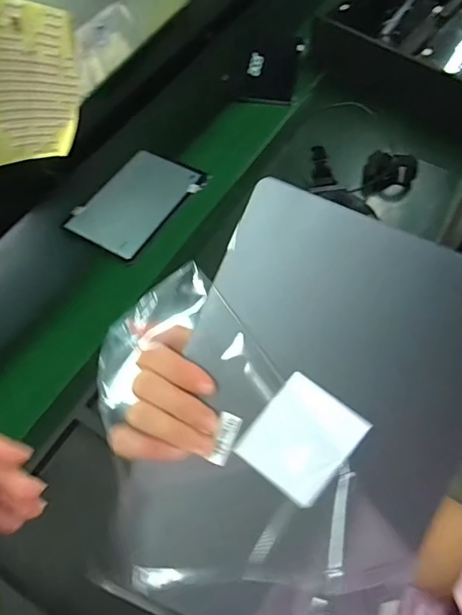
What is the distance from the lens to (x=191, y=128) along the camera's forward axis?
3.297ft

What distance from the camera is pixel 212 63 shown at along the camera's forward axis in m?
1.117

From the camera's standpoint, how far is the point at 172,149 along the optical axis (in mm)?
975

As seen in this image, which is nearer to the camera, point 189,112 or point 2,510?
point 2,510

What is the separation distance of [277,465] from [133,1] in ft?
3.211

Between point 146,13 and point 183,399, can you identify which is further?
point 146,13

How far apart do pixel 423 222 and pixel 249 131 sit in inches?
16.39

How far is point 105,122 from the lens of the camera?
1.023 meters

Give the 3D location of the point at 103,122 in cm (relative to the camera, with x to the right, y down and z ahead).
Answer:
(-29.5, -42.9, 102.2)

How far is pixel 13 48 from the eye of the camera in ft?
1.166

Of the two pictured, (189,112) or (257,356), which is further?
(189,112)

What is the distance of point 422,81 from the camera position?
857 millimetres

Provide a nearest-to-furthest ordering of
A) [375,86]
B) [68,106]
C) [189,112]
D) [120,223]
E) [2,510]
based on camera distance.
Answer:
[2,510] < [68,106] < [120,223] < [375,86] < [189,112]

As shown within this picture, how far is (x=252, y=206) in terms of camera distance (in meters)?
0.259

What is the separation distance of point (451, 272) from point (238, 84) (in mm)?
971

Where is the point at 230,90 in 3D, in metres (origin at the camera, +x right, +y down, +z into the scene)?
(-0.001, -0.519, 1.056)

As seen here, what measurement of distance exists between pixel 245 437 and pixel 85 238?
64.6 cm

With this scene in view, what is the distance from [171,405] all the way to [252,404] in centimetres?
4.7

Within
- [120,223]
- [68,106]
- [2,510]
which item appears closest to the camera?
[2,510]

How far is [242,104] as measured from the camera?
1.019 m

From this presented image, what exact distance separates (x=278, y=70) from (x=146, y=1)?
335 millimetres

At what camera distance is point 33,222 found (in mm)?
840

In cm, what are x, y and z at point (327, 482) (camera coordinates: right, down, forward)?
(5.4, 9.7, 24.5)
